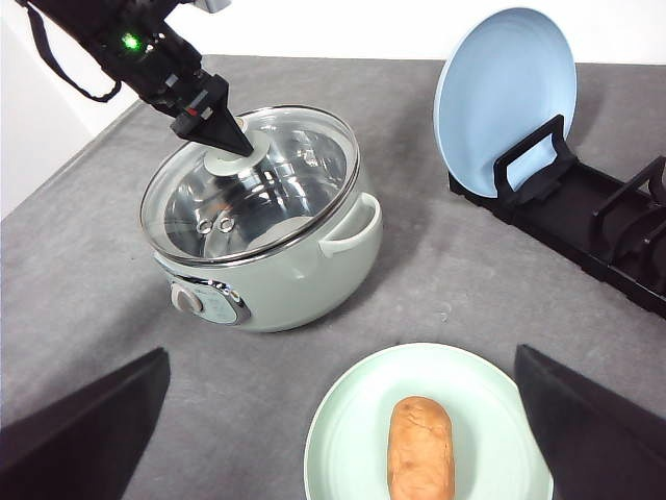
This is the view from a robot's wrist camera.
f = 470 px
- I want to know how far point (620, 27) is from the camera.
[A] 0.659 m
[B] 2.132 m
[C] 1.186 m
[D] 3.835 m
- [A]
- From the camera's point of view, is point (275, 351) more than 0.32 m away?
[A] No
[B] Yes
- [B]
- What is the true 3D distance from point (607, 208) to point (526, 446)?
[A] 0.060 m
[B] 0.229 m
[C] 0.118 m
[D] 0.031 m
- [B]
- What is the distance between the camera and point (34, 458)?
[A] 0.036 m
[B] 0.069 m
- [B]
